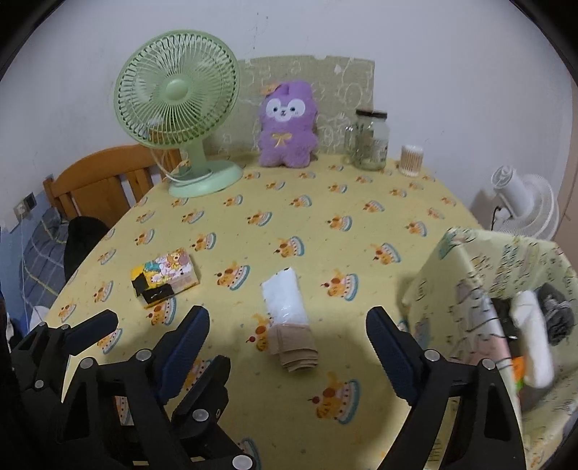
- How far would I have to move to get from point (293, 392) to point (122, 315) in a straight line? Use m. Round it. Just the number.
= 0.21
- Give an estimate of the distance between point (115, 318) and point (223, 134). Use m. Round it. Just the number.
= 0.57
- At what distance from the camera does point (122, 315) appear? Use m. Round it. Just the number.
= 0.20
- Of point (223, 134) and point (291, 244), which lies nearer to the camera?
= point (291, 244)
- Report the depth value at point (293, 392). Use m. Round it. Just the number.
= 0.14
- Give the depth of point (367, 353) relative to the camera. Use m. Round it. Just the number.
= 0.16
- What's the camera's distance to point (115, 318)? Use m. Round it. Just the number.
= 0.13
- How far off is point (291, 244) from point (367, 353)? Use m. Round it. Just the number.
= 0.16
